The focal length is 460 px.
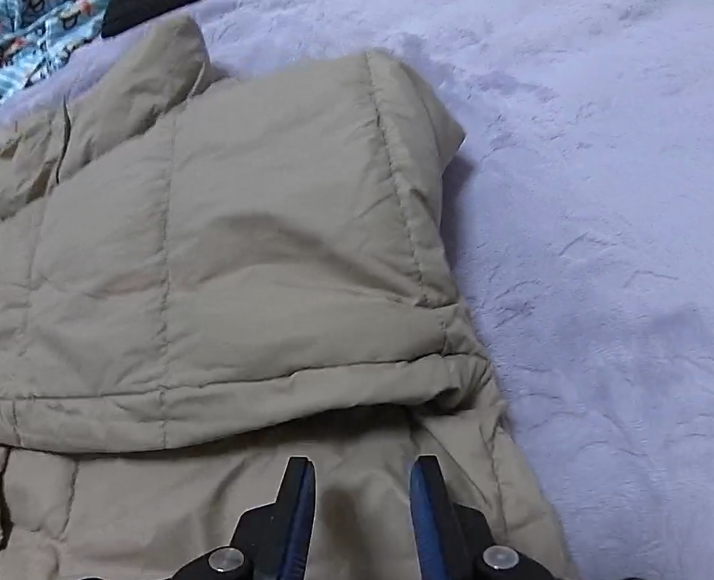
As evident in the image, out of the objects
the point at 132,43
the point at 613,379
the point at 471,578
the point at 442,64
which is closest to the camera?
the point at 471,578

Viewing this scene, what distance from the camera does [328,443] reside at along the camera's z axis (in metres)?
0.146

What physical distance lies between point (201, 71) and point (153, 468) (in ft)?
0.758

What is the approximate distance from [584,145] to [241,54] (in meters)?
0.270

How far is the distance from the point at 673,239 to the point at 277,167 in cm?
18.4

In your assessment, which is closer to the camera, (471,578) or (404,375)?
(471,578)

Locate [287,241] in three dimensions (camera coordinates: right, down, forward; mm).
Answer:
(-25, -18, 167)

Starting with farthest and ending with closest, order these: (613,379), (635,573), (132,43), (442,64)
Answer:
(132,43), (442,64), (613,379), (635,573)

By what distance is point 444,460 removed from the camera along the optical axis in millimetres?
136

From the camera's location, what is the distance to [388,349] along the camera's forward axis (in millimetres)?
143

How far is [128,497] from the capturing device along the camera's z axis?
0.151 m

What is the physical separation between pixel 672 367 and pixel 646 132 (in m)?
0.140

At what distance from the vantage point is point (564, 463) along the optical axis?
0.147 meters

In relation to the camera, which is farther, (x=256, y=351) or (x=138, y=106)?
(x=138, y=106)

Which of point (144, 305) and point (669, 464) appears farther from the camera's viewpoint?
point (144, 305)

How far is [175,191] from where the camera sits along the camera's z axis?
0.634 feet

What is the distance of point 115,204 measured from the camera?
202 mm

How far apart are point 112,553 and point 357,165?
17.9 centimetres

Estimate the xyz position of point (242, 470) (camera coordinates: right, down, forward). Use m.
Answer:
(-0.040, 0.061, 0.147)

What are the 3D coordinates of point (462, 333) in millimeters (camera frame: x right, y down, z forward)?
(34, 14, 147)

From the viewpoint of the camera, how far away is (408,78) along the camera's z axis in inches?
7.78

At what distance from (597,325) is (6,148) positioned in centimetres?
40.2

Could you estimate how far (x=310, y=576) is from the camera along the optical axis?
12.5cm
